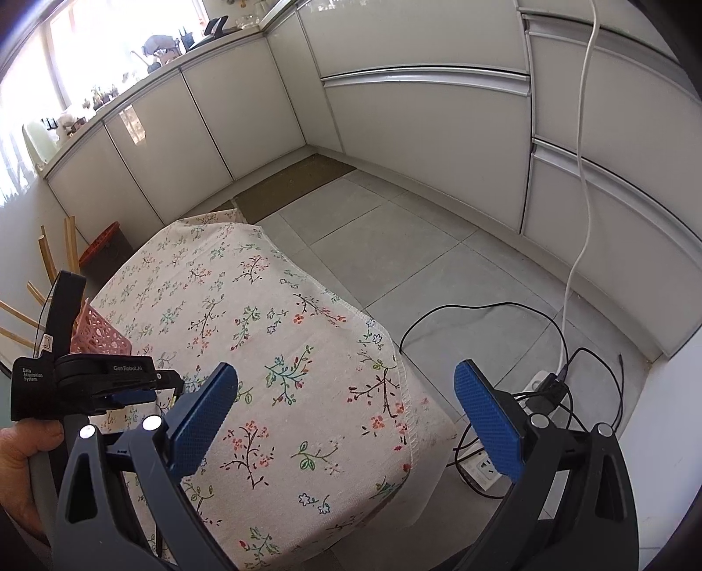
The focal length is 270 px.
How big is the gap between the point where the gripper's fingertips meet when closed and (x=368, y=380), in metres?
0.074

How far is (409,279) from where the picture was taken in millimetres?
595

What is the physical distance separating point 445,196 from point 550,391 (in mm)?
563

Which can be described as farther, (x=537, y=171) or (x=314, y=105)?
(x=314, y=105)

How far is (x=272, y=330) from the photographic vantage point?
25.2 cm

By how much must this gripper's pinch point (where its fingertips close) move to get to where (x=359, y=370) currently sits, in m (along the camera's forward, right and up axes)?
(0.073, 0.009, -0.025)

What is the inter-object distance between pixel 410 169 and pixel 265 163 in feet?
2.667

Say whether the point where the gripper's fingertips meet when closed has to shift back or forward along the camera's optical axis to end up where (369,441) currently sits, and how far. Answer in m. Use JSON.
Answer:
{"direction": "forward", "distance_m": 0.035}

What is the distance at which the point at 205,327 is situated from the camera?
28.2cm

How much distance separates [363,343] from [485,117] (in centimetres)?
45.4

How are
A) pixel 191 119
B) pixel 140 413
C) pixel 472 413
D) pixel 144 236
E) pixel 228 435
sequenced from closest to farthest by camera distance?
1. pixel 472 413
2. pixel 228 435
3. pixel 140 413
4. pixel 191 119
5. pixel 144 236

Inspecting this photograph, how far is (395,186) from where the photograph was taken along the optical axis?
87.2 centimetres

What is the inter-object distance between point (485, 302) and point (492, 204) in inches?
8.34

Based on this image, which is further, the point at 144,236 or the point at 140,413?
the point at 144,236

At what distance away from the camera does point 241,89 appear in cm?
88.6

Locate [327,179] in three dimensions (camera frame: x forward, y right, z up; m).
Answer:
(1.042, -0.076, 0.451)

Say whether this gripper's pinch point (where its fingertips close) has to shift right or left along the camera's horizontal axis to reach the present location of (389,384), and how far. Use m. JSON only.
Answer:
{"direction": "right", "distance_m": 0.031}

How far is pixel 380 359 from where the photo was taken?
0.221m

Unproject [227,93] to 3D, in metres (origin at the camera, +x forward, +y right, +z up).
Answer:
(0.866, -0.521, 0.862)

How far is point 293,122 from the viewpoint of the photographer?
1.113 m

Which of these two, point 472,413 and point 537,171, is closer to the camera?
point 472,413

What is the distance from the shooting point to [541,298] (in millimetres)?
460

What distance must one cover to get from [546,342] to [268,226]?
0.899 metres

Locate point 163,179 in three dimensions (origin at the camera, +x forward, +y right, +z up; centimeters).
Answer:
(94.2, -82.7, 49.9)

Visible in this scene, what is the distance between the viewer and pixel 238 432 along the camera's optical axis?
189 mm

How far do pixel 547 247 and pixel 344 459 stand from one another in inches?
20.30

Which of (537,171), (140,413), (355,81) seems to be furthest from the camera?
(355,81)
